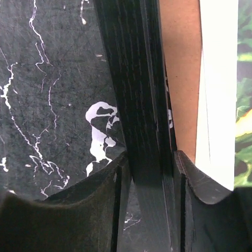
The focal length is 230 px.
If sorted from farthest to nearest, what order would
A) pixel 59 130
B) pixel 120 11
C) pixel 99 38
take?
pixel 59 130 → pixel 99 38 → pixel 120 11

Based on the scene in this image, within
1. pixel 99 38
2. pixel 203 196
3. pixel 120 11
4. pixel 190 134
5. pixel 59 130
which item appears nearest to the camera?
pixel 203 196

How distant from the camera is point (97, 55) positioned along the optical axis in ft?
0.41

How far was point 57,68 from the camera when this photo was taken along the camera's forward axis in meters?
0.14

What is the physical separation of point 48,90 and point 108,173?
0.07 meters

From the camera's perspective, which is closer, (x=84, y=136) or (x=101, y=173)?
(x=101, y=173)

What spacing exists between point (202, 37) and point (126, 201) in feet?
0.31

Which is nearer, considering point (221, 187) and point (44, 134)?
point (221, 187)

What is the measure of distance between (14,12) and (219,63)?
0.10 meters

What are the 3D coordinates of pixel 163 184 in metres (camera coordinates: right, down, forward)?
(0.024, 0.038, 0.144)

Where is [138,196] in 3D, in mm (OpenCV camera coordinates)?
(9, 48, 154)

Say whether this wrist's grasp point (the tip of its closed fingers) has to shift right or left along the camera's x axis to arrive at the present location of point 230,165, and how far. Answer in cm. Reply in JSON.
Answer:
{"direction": "right", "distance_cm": 5.5}

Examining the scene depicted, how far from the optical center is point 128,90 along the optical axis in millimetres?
111

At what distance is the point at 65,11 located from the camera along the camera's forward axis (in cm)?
11.6

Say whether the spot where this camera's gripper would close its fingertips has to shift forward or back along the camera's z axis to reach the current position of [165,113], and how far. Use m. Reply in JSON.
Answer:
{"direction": "back", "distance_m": 0.030}

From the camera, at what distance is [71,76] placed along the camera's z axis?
0.446 feet

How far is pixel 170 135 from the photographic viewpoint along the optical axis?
0.13m

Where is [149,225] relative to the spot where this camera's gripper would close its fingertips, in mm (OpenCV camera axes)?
(2, 57, 24)

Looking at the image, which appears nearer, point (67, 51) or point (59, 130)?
point (67, 51)

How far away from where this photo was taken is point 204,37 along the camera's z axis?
106 millimetres

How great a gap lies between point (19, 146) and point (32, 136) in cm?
1.7

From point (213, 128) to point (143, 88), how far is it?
0.181ft

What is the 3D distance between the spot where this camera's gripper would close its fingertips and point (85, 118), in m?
0.05

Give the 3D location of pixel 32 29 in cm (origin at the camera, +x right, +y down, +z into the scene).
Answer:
(-4.7, -4.9, 12.5)

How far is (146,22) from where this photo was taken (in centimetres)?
9.3

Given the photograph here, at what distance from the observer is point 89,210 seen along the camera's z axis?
0.207 ft

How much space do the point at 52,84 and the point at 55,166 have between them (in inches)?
2.76
